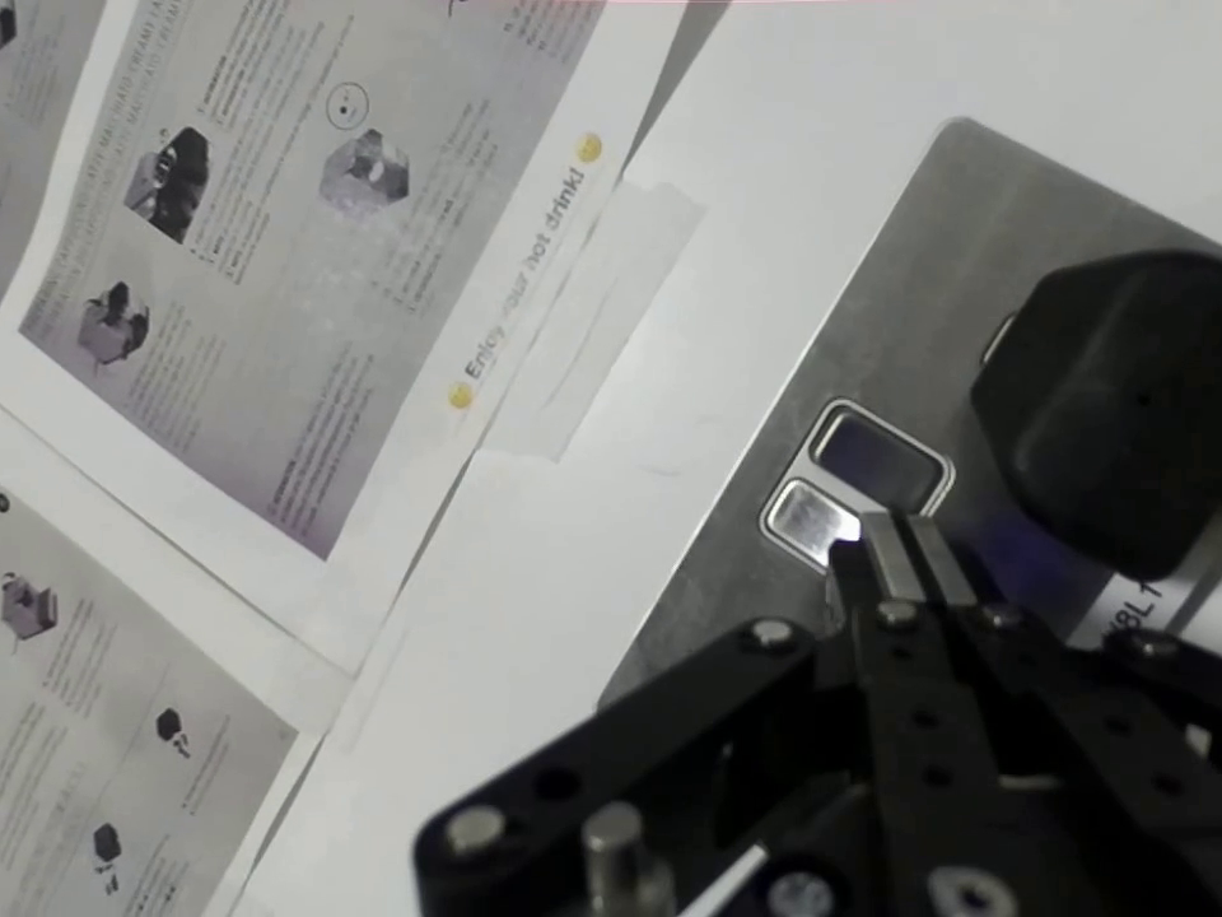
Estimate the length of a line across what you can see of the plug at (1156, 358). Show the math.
Physical span ≈ 4.9 cm
Edge pixels: (1054, 535), (1215, 258)
Apparent span = √((1215 - 1054)² + (535 - 258)²) = 320 px
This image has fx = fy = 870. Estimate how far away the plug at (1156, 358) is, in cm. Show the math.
Distance from the camera = focal length × physical span / apparent span = 870 × 4.9 / 320 = 13.3 cm
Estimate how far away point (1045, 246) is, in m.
0.165
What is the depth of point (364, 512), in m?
0.213
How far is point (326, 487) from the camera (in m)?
0.215
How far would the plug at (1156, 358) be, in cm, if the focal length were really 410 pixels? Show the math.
Distance from the camera = focal length × physical span / apparent span = 410 × 4.9 / 320 = 6.3 cm
